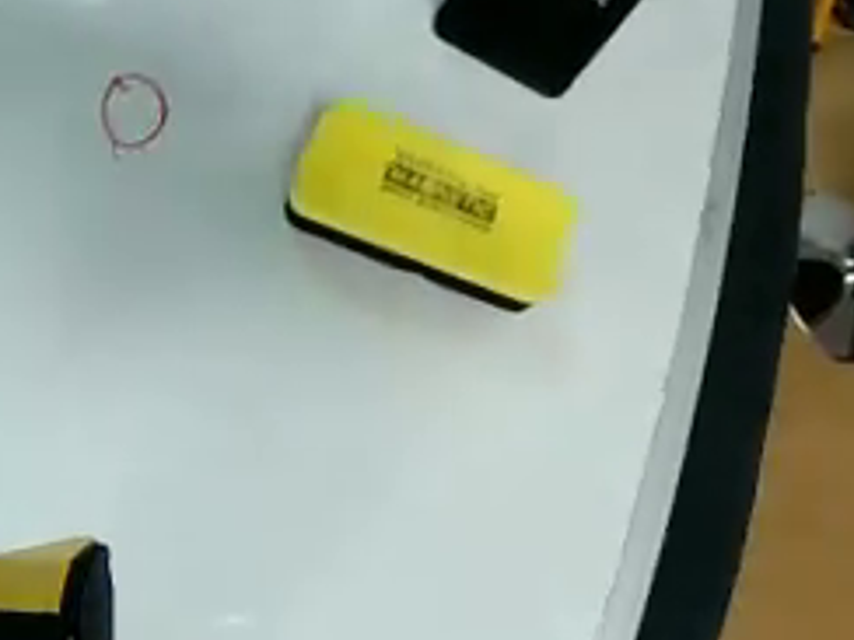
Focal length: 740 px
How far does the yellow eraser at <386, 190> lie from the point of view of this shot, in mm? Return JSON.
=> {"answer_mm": 274}
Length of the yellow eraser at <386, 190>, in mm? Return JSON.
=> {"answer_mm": 108}
